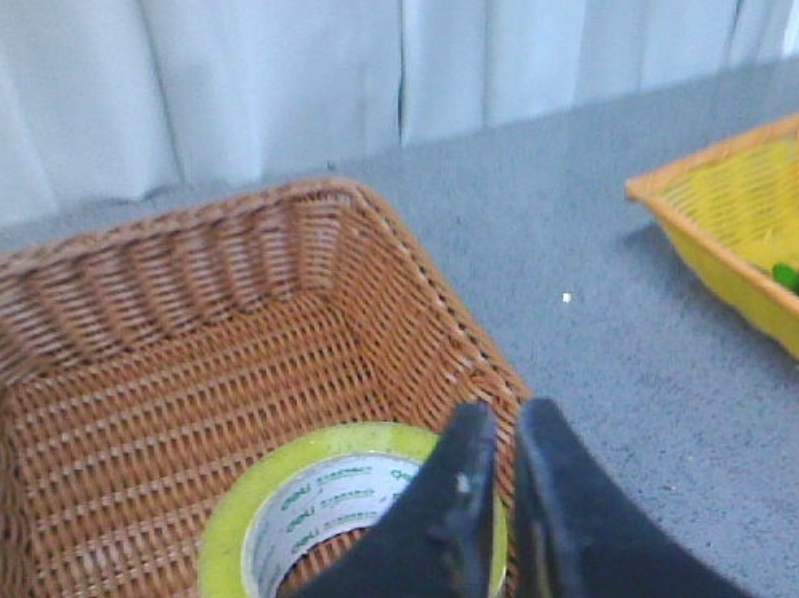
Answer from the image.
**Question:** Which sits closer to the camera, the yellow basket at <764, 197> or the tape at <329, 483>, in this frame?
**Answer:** The tape

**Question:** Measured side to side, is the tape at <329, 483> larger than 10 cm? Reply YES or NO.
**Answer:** NO

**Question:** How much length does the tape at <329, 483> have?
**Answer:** 3.6 in

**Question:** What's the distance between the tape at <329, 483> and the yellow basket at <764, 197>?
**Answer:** 13.9 in

